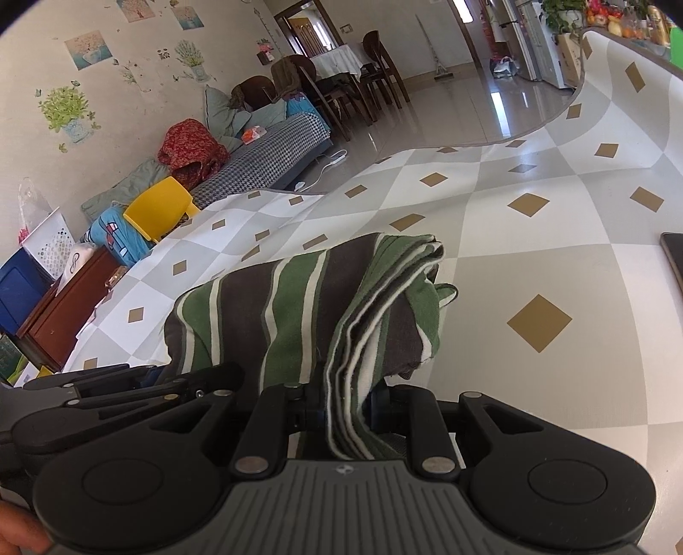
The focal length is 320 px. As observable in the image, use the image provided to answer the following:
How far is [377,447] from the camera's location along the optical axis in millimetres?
99

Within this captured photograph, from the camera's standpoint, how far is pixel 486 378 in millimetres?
220

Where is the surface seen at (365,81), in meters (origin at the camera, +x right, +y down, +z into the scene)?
(0.193, -1.932, 2.387)

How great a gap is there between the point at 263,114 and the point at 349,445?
2.450 meters

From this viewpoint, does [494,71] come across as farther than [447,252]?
Yes

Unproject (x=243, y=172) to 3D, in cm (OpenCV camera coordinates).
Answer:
(-49.7, -62.1, 145.0)

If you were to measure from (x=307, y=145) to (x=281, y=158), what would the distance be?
1.105 feet

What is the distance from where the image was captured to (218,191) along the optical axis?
1.300 m

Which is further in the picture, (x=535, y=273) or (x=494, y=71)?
(x=494, y=71)

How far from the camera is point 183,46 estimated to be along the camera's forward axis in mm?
1751

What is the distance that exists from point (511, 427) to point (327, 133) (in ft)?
7.990

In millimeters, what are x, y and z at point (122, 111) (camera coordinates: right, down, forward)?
(-1398, -1171, 1390)

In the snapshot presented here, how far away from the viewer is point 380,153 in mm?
1775

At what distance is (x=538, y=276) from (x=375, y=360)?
0.232 metres

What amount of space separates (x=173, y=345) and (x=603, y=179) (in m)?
0.523

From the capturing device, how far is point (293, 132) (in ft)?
6.031

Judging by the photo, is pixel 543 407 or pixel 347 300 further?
pixel 543 407

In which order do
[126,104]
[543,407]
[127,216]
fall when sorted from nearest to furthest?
[543,407]
[127,216]
[126,104]

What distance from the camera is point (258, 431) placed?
0.069m

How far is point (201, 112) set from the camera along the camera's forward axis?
1.958 metres

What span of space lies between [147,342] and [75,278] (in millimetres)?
512

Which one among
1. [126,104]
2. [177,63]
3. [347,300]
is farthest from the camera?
[177,63]

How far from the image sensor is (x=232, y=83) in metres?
2.251
